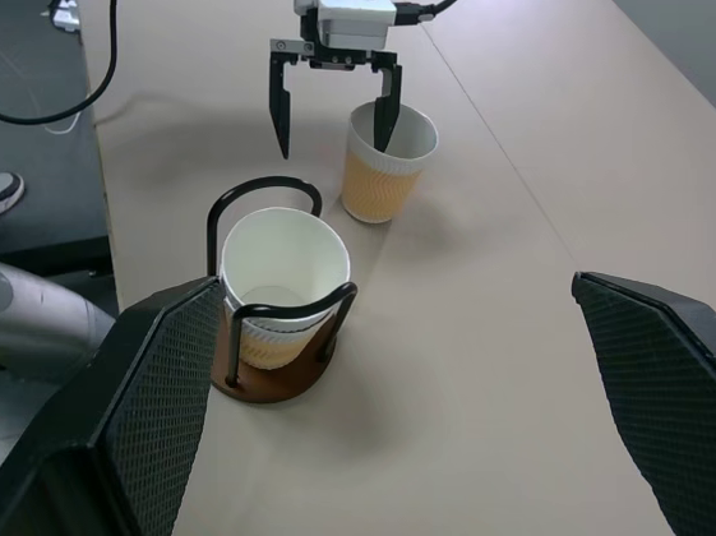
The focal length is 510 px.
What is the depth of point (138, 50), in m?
0.49
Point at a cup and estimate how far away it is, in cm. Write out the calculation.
Position in the image: (380, 179)
Endpoints: (346, 159), (424, 168)
Span in pixels = √((424 - 346)² + (168 - 159)²) = 79 px
Actual span ≈ 6.2 cm
Distance = focal length · actual span / span in pixels = 510 · 6.2 / 79 = 40.0 cm
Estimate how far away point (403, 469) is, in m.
0.34
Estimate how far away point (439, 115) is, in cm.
53.2
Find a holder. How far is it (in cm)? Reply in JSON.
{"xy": [258, 386], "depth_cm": 33.6}
